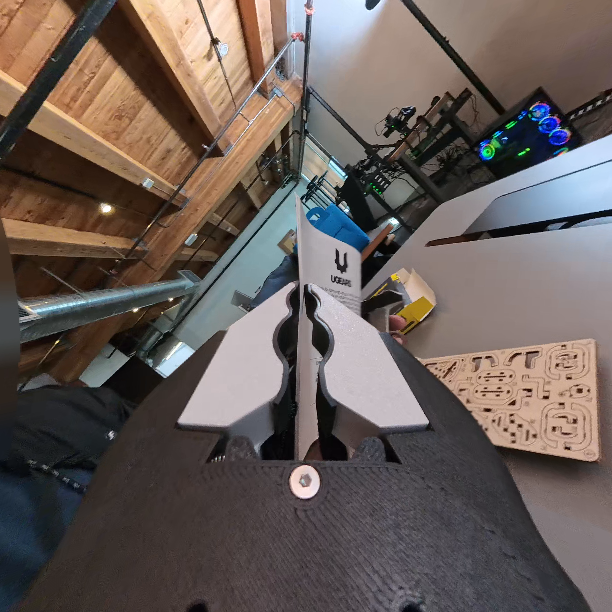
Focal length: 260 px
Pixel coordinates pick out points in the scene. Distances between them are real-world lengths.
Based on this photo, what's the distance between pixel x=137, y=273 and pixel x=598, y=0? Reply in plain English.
6.13 metres
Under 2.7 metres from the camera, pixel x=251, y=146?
nope
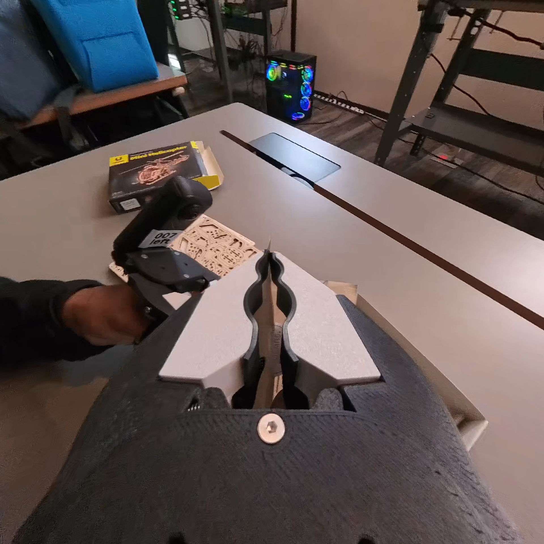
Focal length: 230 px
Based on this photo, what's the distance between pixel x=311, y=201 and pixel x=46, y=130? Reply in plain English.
1.13 metres
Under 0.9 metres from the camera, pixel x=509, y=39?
nope
